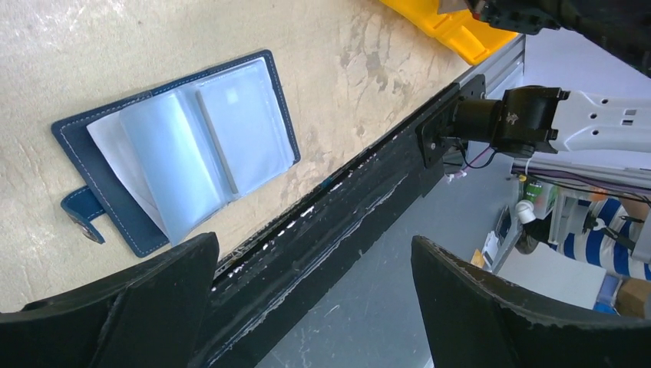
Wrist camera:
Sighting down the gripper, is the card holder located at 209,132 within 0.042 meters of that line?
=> no
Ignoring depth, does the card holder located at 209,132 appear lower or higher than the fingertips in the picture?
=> higher
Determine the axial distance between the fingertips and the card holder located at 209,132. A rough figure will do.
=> 11 centimeters
